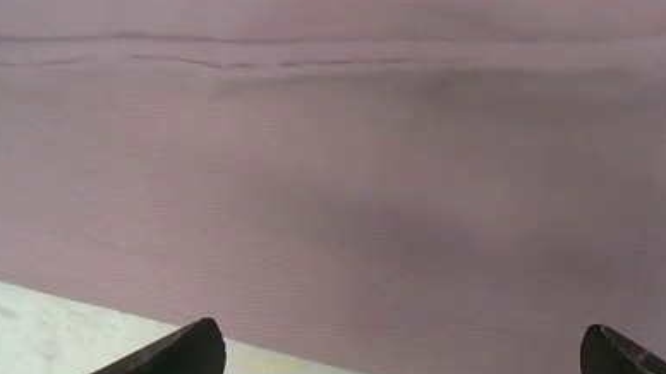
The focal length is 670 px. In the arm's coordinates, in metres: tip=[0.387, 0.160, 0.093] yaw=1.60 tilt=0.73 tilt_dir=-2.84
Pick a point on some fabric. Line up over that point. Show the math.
Fabric: at (411, 110)
Going straight down, the gripper lands at: (463, 272)
Gap right in the picture ~ -0.017 m
Gap up in the picture ~ 0.053 m
Picture right, in the arm's axes = (cos(yaw), sin(yaw)) = (cos(1.60), sin(1.60)) = (-0.029, 1.000)
Picture up, in the arm's axes = (-sin(yaw), cos(yaw)) = (-1.000, -0.029)
Move = gap right * picture right + gap up * picture up = -0.017 * (-0.029, 1.000) + 0.053 * (-1.000, -0.029) = (-0.053, -0.019) m
Target = tip + move = (0.387, 0.160) + (-0.053, -0.019) = (0.334, 0.141) m
Distance to move = sqrt((-0.053)**2 + (-0.019)**2) = 0.056 m
Already lined up (within 0.02 m)? 0.056 >= 0.02, so no
